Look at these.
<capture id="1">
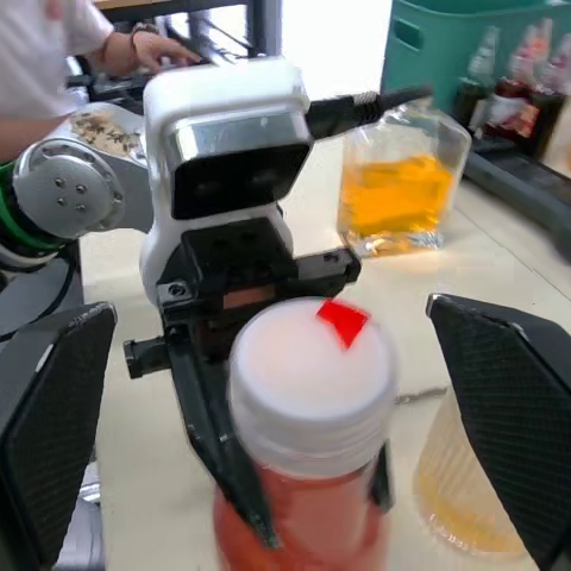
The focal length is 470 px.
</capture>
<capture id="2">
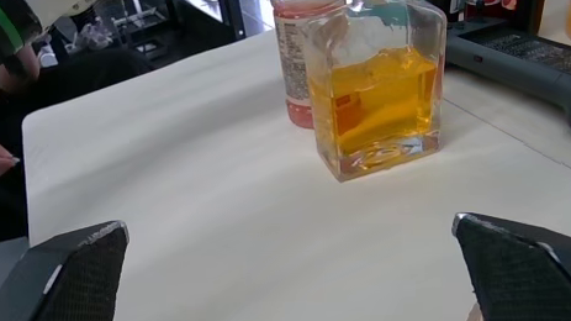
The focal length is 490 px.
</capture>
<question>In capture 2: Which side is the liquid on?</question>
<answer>Right</answer>
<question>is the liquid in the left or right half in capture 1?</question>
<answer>Right</answer>
